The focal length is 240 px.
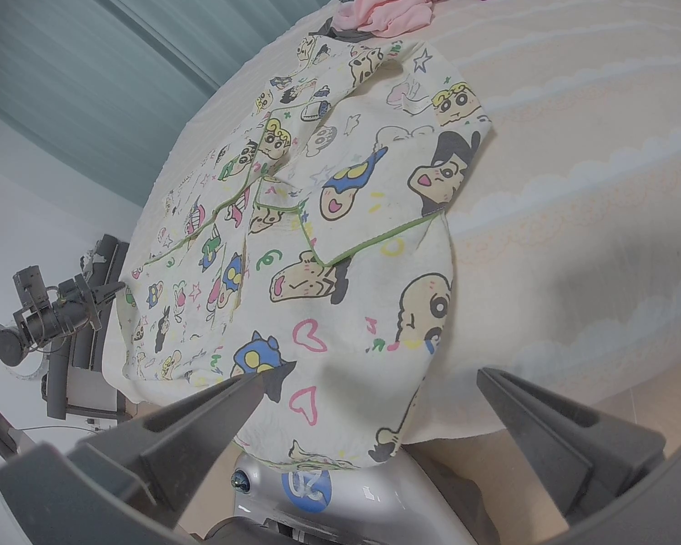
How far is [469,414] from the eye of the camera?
0.09 m

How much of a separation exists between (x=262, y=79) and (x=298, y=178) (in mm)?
522

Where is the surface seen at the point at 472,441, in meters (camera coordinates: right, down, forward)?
(0.067, 0.091, 0.098)

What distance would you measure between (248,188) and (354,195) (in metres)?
0.16

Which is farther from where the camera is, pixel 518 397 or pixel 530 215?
pixel 530 215

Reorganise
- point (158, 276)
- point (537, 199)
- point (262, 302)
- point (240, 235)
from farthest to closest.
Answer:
point (158, 276) > point (240, 235) > point (262, 302) > point (537, 199)

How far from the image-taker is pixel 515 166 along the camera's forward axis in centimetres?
10.1

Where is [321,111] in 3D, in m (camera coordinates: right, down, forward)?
(-0.022, -0.161, 0.207)

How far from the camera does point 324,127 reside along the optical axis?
21.3 cm

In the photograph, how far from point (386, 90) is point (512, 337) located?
0.23 metres

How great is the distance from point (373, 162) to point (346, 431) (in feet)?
0.47

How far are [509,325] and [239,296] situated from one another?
0.19 m

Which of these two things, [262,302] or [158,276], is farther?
[158,276]

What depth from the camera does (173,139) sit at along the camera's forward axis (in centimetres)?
143.4

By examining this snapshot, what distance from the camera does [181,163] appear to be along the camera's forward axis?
0.65 m

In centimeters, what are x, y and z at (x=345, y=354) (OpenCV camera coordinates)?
(0.2, 4.2, 11.7)

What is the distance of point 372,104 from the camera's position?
0.596 ft

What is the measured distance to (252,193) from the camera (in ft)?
0.76

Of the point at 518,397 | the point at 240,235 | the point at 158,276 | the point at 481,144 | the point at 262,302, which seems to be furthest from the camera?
the point at 158,276

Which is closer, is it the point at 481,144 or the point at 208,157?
the point at 481,144

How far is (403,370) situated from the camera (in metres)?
0.09

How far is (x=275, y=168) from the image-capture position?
0.23 meters

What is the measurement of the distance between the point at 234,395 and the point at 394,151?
13.6cm
